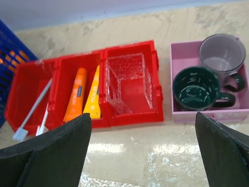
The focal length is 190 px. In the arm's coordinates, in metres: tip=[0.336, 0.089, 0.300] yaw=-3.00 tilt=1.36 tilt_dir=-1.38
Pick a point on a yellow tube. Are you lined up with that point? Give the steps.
Yellow tube: pixel (94, 98)
Going straight down, the gripper lands at: (171, 161)
Offset right in the image ≈ -0.166 m
Offset up in the image ≈ 0.137 m
Image right, in the arm's axes = (cos(yaw), sin(yaw)) = (cos(-3.00), sin(-3.00)) = (-0.990, -0.141)
Image up, in the arm's axes = (-sin(yaw), cos(yaw)) = (0.141, -0.990)
Move = offset right × image right + offset up × image up = -0.166 × (-0.990, -0.141) + 0.137 × (0.141, -0.990) = (0.184, -0.112) m
Goal = tip + move = (0.336, 0.089) + (0.184, -0.112) = (0.520, -0.023) m
Distance to move = √(0.184² + (-0.112)²) = 0.215 m
Lined up (within 0.02 m)? 0.215 ≥ 0.02, so no
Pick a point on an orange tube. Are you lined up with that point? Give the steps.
Orange tube: pixel (75, 95)
Going straight down, the gripper lands at: (171, 161)
Offset right in the image ≈ -0.214 m
Offset up in the image ≈ 0.148 m
Image right, in the arm's axes = (cos(yaw), sin(yaw)) = (cos(-3.00), sin(-3.00)) = (-0.990, -0.141)
Image up, in the arm's axes = (-sin(yaw), cos(yaw)) = (0.141, -0.990)
Move = offset right × image right + offset up × image up = -0.214 × (-0.990, -0.141) + 0.148 × (0.141, -0.990) = (0.233, -0.116) m
Goal = tip + move = (0.336, 0.089) + (0.233, -0.116) = (0.569, -0.027) m
Distance to move = √(0.233² + (-0.116)²) = 0.260 m
Lined up (within 0.02 m)? 0.260 ≥ 0.02, so no
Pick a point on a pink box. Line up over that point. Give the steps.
Pink box: pixel (178, 63)
Going straight down, the gripper lands at: (171, 161)
Offset right in the image ≈ 0.034 m
Offset up in the image ≈ 0.233 m
Image right, in the arm's axes = (cos(yaw), sin(yaw)) = (cos(-3.00), sin(-3.00)) = (-0.990, -0.141)
Image up, in the arm's axes = (-sin(yaw), cos(yaw)) = (0.141, -0.990)
Move = offset right × image right + offset up × image up = 0.034 × (-0.990, -0.141) + 0.233 × (0.141, -0.990) = (-0.001, -0.235) m
Goal = tip + move = (0.336, 0.089) + (-0.001, -0.235) = (0.335, -0.146) m
Distance to move = √((-0.001)² + (-0.235)²) = 0.235 m
Lined up to begin with (within 0.02 m)? 0.235 ≥ 0.02, so no
